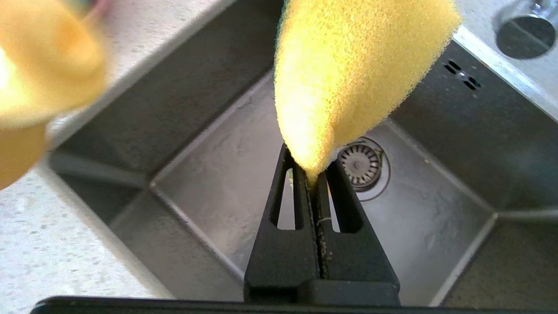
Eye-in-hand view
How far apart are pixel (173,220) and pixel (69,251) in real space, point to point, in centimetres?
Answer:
20.4
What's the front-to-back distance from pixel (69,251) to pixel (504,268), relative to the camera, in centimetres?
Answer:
16.5
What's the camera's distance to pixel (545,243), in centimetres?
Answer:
38.3
